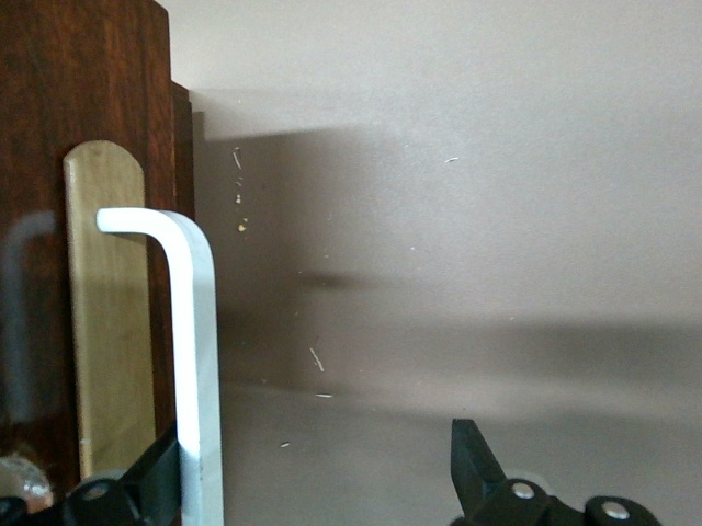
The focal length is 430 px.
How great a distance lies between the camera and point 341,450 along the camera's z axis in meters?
0.278

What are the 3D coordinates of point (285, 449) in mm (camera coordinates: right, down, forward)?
(-47, 125, 290)

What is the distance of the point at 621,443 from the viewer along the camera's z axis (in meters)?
0.230

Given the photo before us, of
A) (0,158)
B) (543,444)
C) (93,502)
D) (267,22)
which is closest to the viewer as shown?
(93,502)

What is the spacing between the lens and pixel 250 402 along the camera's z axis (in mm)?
294

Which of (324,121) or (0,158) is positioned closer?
(0,158)

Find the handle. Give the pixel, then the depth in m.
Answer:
[197,362], 0.131 m

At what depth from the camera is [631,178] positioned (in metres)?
0.218

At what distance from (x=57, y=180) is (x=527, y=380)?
0.240 m

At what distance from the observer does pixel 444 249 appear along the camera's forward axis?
0.816 ft

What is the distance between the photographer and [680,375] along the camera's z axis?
219 mm

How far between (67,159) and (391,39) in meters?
0.187

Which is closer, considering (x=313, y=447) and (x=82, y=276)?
(x=82, y=276)

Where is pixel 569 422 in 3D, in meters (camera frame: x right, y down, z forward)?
(0.121, 0.087, 0.237)

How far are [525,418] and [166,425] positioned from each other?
0.625ft

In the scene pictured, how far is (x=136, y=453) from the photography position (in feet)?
0.513

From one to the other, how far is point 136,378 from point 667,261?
0.253 metres

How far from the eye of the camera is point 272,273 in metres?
0.282
